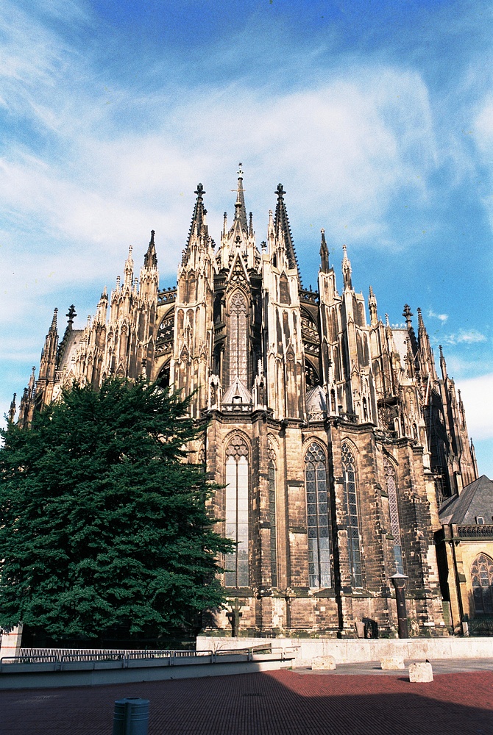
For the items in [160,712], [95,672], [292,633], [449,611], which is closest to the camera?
[160,712]

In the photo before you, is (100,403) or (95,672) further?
(100,403)

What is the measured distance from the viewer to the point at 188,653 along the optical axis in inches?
762

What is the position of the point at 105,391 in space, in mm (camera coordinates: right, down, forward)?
(-6563, 1114, 27641)

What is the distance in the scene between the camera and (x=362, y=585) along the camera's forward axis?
104 ft

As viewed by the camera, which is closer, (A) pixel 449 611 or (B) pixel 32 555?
(B) pixel 32 555

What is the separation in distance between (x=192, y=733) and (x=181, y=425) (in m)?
19.4

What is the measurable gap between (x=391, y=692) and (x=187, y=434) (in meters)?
16.7

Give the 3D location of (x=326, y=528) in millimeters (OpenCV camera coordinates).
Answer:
(4402, 8864, 32719)

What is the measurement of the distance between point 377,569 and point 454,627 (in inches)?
392

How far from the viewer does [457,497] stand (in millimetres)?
50094

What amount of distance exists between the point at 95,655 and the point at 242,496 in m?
16.0

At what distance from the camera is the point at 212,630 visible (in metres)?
29.4

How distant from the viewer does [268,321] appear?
123ft

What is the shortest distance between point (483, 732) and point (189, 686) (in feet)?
27.6

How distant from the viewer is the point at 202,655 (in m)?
19.1

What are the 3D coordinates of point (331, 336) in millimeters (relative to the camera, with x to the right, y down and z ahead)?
(5778, -2126, 40344)

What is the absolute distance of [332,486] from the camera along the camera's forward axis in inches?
1293

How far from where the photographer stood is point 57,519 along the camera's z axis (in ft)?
75.7

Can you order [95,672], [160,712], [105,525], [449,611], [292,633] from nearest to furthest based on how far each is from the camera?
1. [160,712]
2. [95,672]
3. [105,525]
4. [292,633]
5. [449,611]

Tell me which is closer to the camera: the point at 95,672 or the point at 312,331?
the point at 95,672

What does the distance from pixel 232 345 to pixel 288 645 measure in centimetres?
2336

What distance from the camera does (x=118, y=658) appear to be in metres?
16.9
